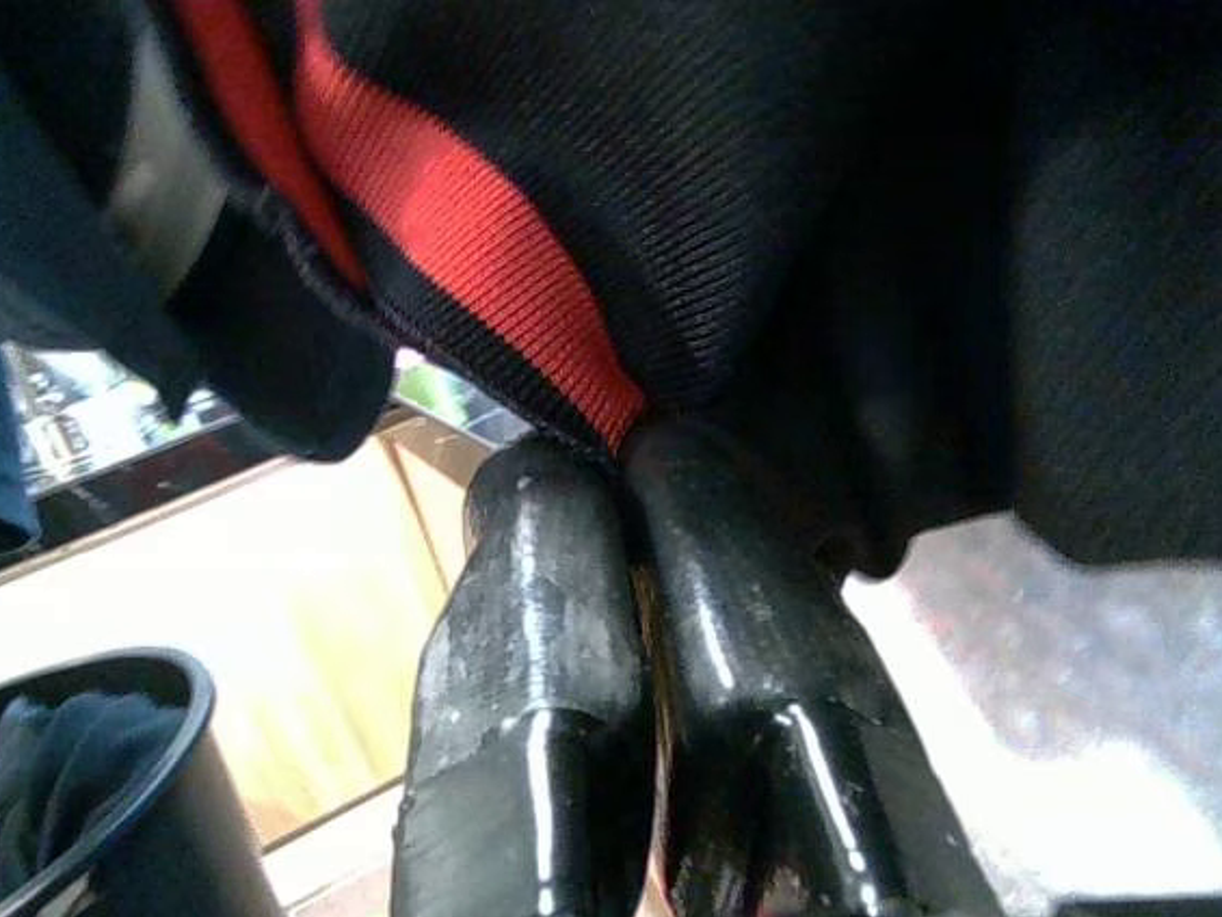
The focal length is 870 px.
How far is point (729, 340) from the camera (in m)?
0.077
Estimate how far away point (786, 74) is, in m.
0.063
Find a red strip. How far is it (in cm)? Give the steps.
Position in the image: (448, 210)
Edges: (298, 71), (624, 374)
Size in the image = √((624 - 298)² + (374 - 71)²) = 445 px
True size ≈ 3.8 cm
Depth = focal length × true size / size in the image = 870 × 3.8 / 445 = 7.4 cm
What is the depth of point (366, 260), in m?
0.078
